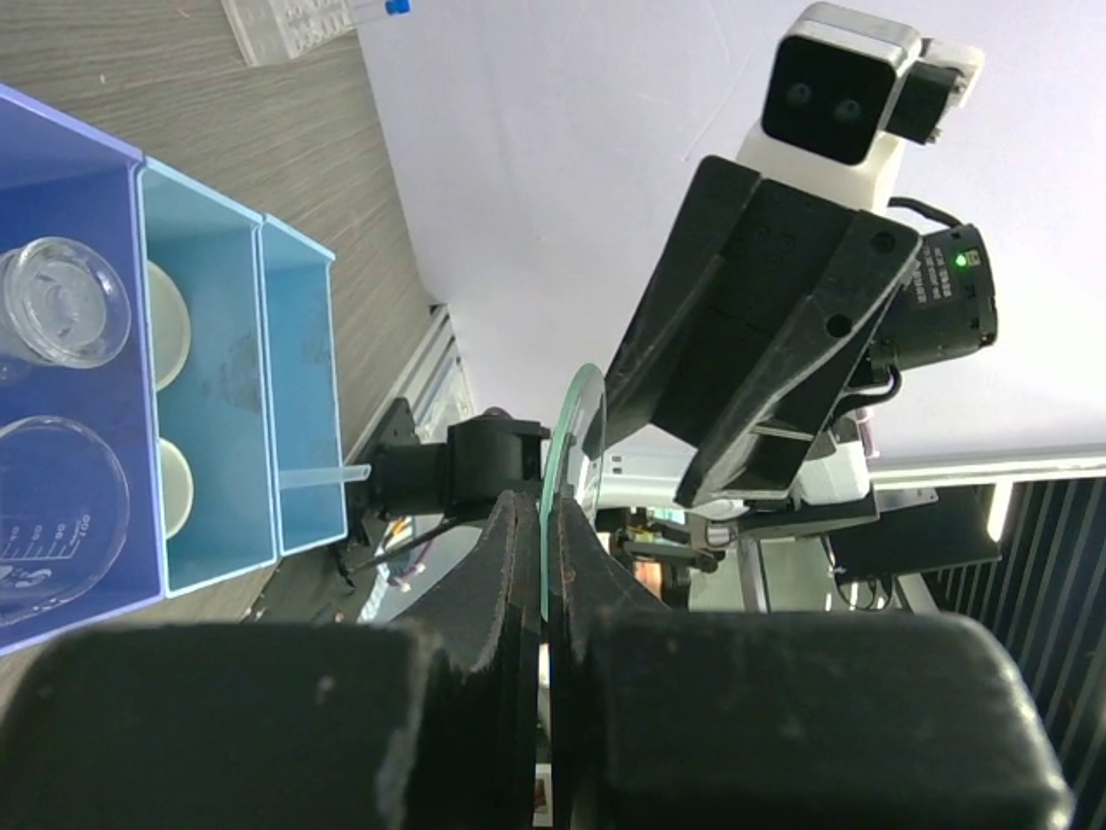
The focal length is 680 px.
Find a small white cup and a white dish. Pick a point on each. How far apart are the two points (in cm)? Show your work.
Small white cup: at (178, 488), depth ≈ 30.6 cm
White dish: at (170, 324), depth ≈ 31.8 cm
Gap in the image plane ≈ 7.7 cm
Depth gap = 31.8 - 30.6 = 1.2 cm
Distance = √(gap in the image plane² + depth gap²) = √(7.7² + 1.2²) = 7.8 cm
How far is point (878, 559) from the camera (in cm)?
100.1
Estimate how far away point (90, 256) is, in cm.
20.3
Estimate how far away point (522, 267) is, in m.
0.806
